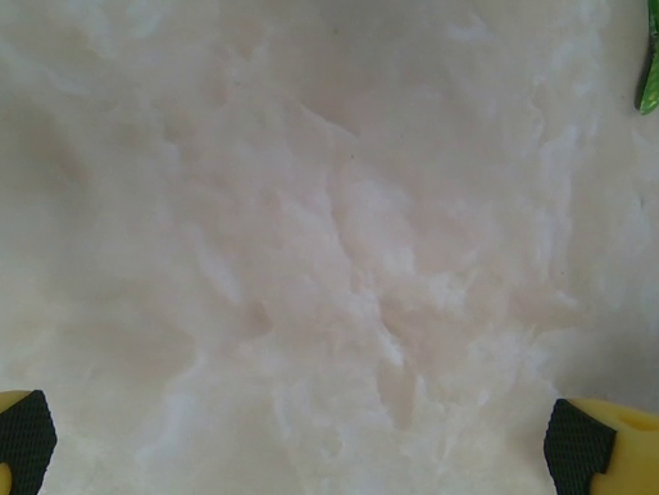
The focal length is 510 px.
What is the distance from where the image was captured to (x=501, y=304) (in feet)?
0.675

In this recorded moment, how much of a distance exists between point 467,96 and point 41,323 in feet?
0.521

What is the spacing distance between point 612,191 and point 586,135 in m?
0.029

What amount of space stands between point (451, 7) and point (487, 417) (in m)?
0.159

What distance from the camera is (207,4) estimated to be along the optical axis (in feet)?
0.467

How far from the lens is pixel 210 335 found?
15.6cm

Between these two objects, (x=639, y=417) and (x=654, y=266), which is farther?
(x=654, y=266)

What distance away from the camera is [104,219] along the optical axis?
138mm

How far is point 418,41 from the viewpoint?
17.4cm

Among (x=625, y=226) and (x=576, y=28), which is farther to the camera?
(x=625, y=226)

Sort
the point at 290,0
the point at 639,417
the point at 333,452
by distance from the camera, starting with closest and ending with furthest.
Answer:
the point at 639,417 → the point at 290,0 → the point at 333,452

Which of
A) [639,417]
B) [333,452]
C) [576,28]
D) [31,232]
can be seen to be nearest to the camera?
[639,417]

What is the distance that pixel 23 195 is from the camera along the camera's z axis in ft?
0.423

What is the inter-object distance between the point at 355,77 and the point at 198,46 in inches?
2.05

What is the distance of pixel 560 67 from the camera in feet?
0.665

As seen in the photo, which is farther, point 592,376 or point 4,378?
point 592,376

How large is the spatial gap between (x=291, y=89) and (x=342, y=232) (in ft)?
0.163

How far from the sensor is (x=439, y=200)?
18.6 cm

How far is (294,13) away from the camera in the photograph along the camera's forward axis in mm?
154

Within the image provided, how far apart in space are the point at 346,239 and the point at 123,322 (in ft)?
0.248

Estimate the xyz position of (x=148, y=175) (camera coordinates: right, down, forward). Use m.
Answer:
(-0.052, -0.021, 0.142)

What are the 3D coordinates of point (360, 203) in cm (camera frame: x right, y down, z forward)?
(1.0, -1.5, 17.3)

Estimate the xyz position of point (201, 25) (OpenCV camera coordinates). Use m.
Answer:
(-0.037, -0.065, 0.143)
